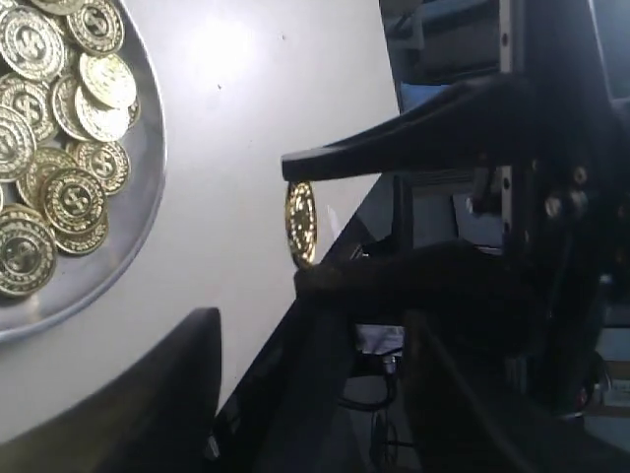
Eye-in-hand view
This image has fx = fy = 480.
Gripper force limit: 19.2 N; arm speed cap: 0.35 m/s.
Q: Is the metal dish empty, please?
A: No, the dish has a pile of coins in it.
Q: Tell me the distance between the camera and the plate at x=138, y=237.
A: 271 millimeters
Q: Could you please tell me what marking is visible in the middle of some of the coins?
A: Some of the coins have a raised dollar-style symbol in the middle.
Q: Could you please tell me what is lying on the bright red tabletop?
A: The tabletop is actually white or pale grey rather than red, and a metal dish of coins is on it.
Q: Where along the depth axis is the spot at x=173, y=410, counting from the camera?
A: 83 millimeters
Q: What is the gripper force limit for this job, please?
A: 19.2 N
